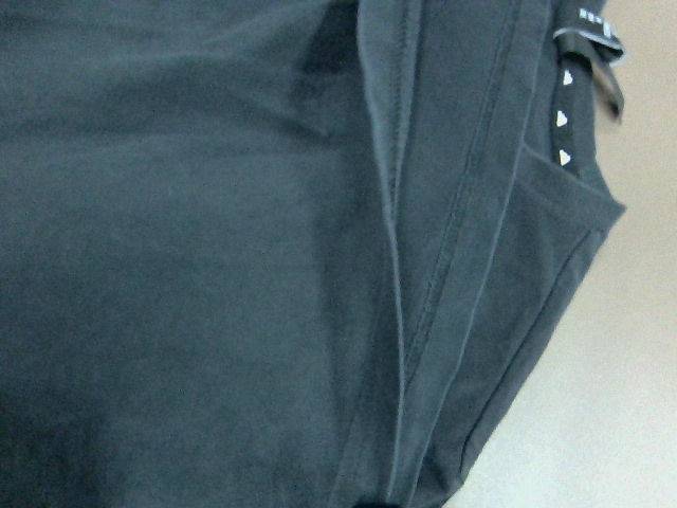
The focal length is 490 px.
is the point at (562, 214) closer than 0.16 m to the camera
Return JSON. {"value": false}
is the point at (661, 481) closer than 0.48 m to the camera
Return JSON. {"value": true}
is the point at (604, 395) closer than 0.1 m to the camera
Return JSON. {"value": false}
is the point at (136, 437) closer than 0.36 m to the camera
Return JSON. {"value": true}
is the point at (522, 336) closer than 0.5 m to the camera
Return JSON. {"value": true}
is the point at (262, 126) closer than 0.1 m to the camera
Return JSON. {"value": false}
